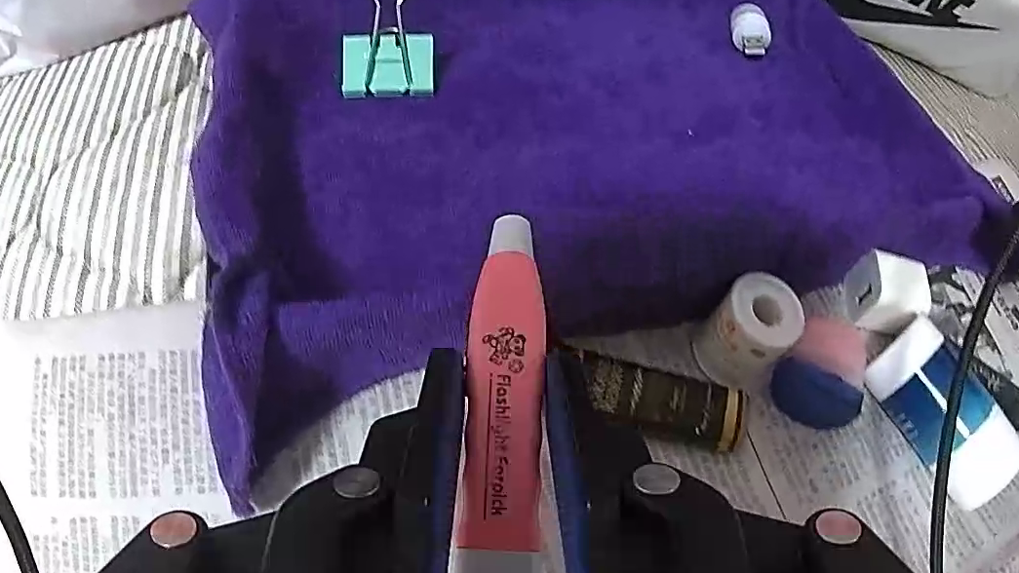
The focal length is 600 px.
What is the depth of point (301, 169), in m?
0.231
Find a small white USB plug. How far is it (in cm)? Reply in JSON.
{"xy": [751, 26], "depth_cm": 30.6}
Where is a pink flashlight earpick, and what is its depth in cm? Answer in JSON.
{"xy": [500, 414], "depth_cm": 11.0}
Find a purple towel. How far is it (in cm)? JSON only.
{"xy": [561, 142], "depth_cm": 25.5}
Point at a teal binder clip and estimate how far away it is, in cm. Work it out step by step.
Location: (386, 53)
Edge pixels: (342, 36), (431, 36)
Size in pixels = 431 − 342 = 89 px
Real size ≈ 4.0 cm
Distance from the camera = focal length × real size ÷ size in pixels = 600 × 4.0 ÷ 89 = 27.0 cm
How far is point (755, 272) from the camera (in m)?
0.189
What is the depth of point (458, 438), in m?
0.098
